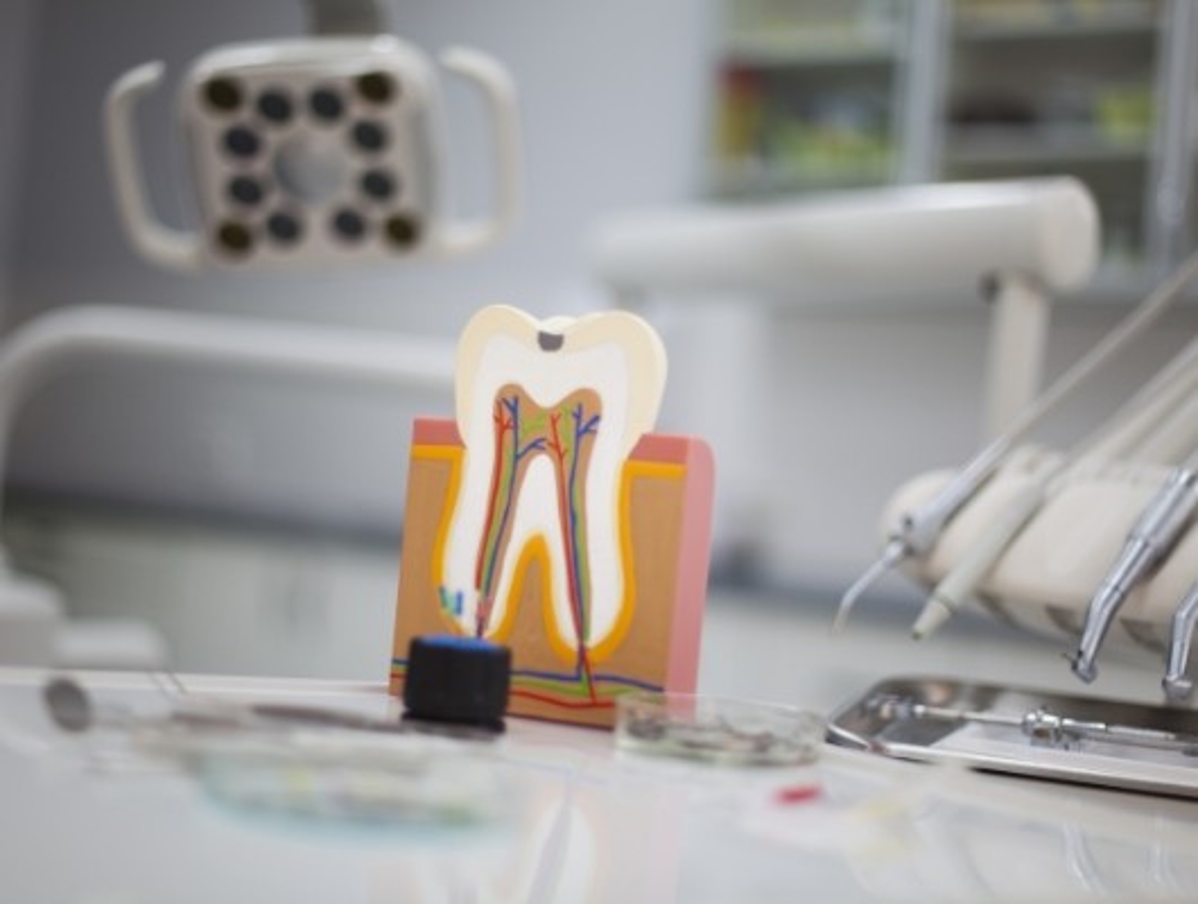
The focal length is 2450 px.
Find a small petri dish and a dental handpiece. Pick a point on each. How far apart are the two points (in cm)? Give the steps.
Small petri dish: pixel (717, 731), depth ≈ 88.0 cm
Dental handpiece: pixel (925, 525), depth ≈ 107.4 cm
Gap in the image plane ≈ 12.1 cm
Depth gap = 107.4 - 88.0 = 19.4 cm
Total distance = sqrt(gap in the image plane^2 + depth gap^2) = sqrt(12.1^2 + 19.4^2) = 22.9 cm
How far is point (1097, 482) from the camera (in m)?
1.064
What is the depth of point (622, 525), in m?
0.939
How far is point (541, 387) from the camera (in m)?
0.969
